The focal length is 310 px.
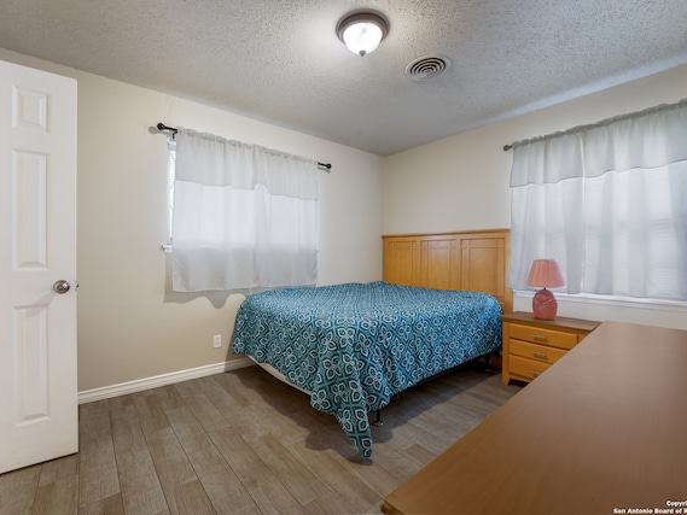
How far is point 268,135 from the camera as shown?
315 cm

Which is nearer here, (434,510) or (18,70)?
(434,510)

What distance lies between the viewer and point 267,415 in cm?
208

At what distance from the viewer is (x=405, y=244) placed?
4024 mm

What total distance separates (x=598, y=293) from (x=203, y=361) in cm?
334

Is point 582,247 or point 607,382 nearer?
point 607,382

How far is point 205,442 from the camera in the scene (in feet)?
5.81

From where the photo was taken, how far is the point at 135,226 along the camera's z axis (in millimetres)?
2420

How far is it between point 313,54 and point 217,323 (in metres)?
2.31

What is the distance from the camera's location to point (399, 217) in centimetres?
413

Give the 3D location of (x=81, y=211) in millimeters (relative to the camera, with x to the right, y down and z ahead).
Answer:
(-1930, -337, 2204)

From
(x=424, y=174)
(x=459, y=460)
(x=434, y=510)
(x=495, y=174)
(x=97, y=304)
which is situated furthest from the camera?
(x=424, y=174)

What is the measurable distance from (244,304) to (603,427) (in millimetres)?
2649

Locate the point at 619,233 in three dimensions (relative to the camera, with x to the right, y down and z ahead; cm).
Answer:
(211, -18, 247)

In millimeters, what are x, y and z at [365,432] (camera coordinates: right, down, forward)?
(107, 894, 1593)

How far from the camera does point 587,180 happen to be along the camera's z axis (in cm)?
263

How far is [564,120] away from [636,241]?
3.88 ft

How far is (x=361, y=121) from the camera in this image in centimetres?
314

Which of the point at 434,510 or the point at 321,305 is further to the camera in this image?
the point at 321,305

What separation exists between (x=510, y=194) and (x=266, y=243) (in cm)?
242

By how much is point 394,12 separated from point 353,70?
57cm

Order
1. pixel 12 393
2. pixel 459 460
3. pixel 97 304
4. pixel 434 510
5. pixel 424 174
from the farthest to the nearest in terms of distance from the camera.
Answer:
1. pixel 424 174
2. pixel 97 304
3. pixel 12 393
4. pixel 459 460
5. pixel 434 510

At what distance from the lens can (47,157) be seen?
1.57 m
